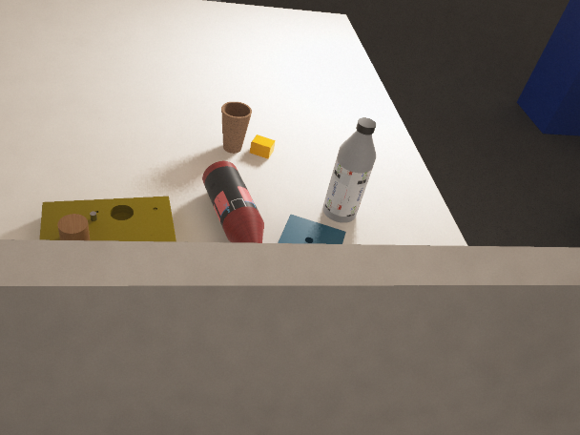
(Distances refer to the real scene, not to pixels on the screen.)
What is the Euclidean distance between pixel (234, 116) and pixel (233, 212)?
23 cm
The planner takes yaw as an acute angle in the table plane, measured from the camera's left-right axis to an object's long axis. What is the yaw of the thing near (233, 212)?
68 degrees
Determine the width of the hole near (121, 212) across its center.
4 cm
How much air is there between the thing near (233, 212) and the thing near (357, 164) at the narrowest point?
14 cm
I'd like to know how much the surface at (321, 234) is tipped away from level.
0 degrees
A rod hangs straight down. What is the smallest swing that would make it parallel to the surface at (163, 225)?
90 degrees
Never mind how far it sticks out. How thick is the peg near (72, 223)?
4 cm
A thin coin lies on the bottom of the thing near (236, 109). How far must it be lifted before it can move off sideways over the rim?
8 cm
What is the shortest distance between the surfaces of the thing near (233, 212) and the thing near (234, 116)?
10 cm
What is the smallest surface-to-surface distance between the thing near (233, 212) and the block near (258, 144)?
11 cm
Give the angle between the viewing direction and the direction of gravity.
48 degrees
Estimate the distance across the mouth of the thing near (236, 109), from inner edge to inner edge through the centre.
5 cm
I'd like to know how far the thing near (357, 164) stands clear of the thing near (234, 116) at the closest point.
20 cm
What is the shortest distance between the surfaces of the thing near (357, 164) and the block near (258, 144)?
15 cm
